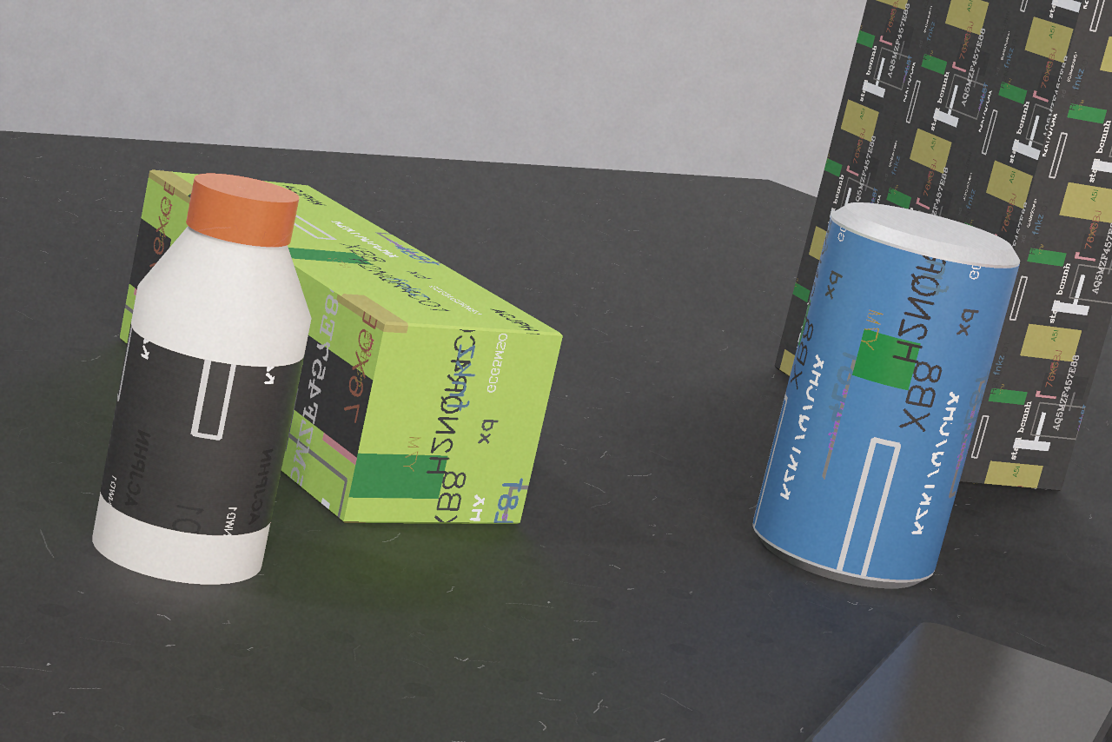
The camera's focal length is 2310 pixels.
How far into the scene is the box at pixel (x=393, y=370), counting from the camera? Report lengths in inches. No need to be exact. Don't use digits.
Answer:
twenty-nine inches
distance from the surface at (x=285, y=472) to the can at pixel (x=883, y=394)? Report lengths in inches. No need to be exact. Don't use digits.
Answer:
eight inches
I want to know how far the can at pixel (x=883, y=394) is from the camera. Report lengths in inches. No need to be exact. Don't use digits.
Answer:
thirty inches
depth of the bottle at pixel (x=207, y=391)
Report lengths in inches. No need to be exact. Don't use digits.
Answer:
twenty-five inches
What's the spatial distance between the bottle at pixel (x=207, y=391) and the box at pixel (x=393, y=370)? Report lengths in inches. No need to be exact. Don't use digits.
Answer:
four inches
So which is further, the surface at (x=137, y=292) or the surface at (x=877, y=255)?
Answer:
the surface at (x=877, y=255)
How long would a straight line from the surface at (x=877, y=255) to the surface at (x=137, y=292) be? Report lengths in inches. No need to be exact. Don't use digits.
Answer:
ten inches
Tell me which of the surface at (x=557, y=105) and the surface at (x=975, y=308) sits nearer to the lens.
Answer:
the surface at (x=975, y=308)
